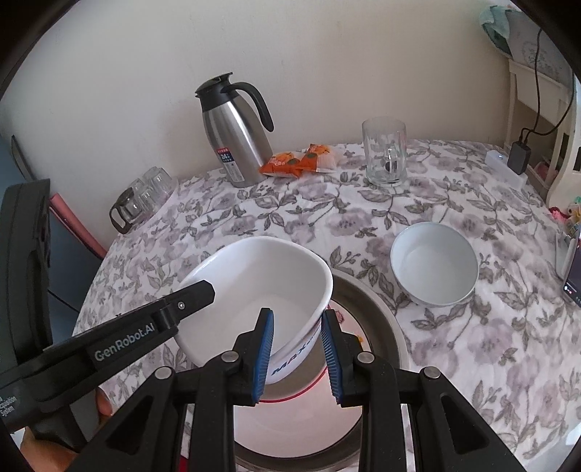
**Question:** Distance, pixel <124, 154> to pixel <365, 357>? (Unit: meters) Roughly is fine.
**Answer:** About 0.98 metres.

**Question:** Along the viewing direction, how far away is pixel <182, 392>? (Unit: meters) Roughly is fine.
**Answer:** About 0.06 metres.

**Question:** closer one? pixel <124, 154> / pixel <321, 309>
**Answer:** Pixel <321, 309>.

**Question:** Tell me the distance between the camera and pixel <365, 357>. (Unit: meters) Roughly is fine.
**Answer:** About 0.08 metres.

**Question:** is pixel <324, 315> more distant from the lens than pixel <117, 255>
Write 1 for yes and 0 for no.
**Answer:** 0

